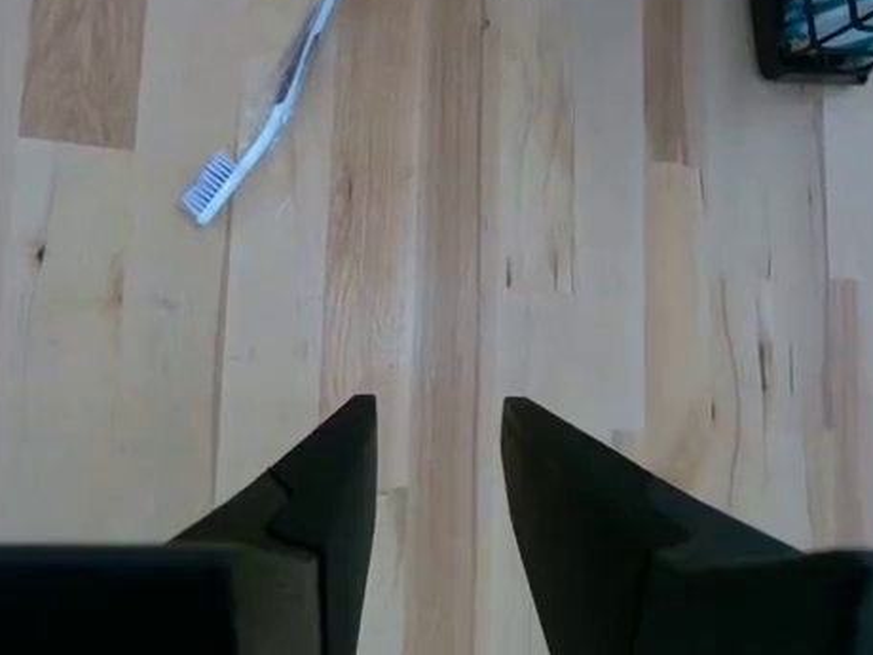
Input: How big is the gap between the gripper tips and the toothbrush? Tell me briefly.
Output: The distance from the fingertips to the toothbrush is 7.7 inches.
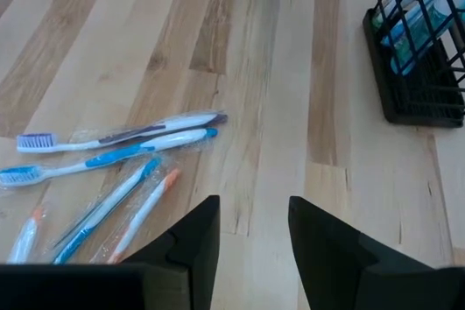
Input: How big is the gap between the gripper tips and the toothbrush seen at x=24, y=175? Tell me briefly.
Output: The distance from the fingertips to the toothbrush seen at x=24, y=175 is 8.4 inches.
